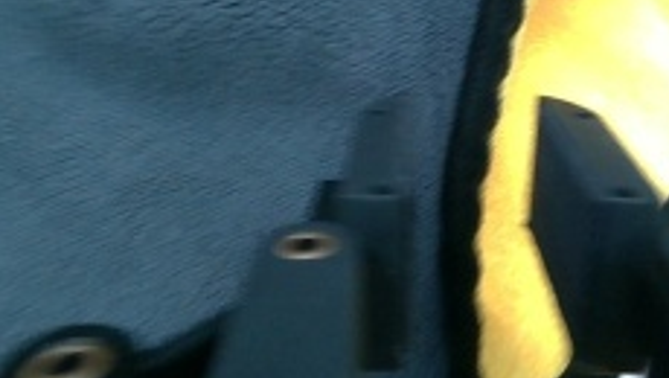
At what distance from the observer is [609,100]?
5.56 inches

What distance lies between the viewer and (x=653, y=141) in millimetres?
135

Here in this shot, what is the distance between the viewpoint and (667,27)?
151 millimetres

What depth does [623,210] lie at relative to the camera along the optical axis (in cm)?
6.6

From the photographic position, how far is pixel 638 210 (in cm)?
6.5

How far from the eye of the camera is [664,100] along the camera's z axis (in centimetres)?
14.1
